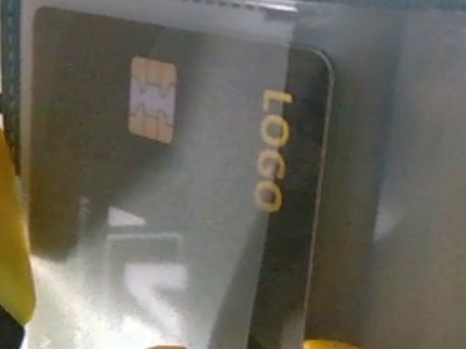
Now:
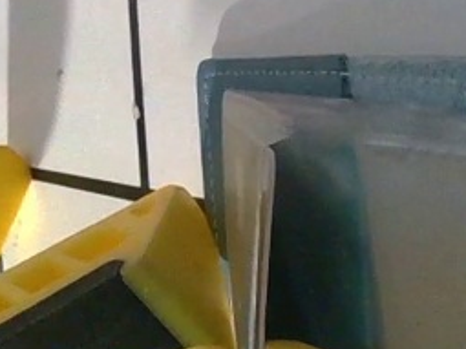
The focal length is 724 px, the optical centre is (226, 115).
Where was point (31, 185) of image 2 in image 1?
out of view
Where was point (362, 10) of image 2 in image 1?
out of view
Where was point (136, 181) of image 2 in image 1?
out of view
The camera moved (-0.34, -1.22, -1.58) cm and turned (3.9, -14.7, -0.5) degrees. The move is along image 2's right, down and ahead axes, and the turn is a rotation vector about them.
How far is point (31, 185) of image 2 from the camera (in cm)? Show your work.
Match in image 1: out of view, so can't triangulate
Depth ~ 23.2 cm
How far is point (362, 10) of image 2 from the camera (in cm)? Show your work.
Match in image 1: out of view, so can't triangulate
Depth ~ 12.0 cm
